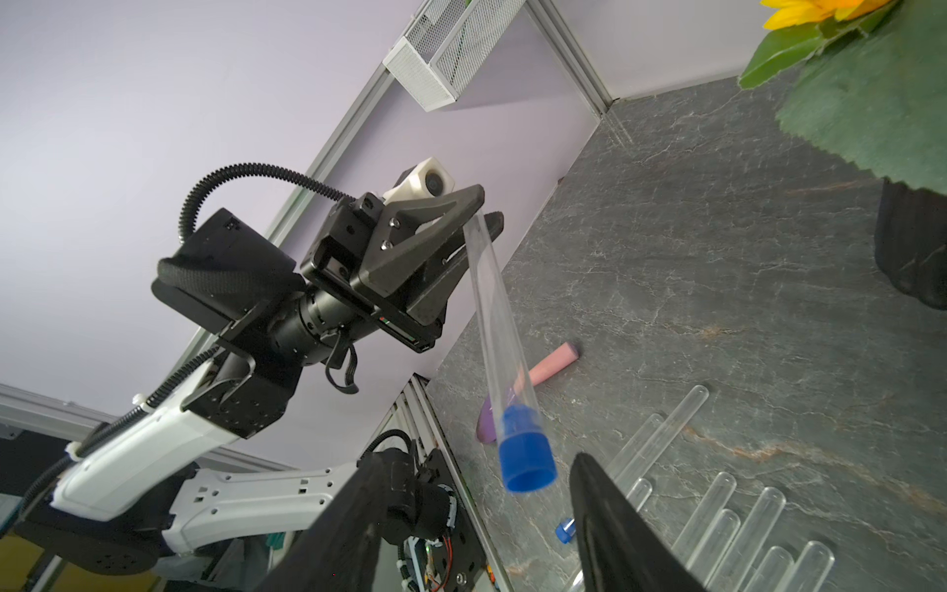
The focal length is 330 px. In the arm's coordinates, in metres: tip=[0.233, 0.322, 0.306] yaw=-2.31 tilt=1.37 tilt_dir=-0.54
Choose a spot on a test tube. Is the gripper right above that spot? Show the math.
Test tube: at (528, 465)
Going straight down, the gripper lands: below the image
Gap right in the image ≈ 0.018 m
Gap up in the image ≈ -0.002 m
Image right, in the arm's axes = (cos(yaw), sin(yaw)) = (cos(-2.31), sin(-2.31)) = (-0.674, -0.739)
Image up, in the arm's axes = (-sin(yaw), cos(yaw)) = (0.739, -0.674)
Move = gap right × image right + gap up × image up = 0.018 × (-0.674, -0.739) + (-0.002) × (0.739, -0.674) = (-0.014, -0.012) m
Target = tip + move = (0.233, 0.322) + (-0.014, -0.012) = (0.219, 0.310) m
Distance to move = √((-0.014)² + (-0.012)²) = 0.018 m
Lined up (within 0.02 m)? 0.018 < 0.02, so yes
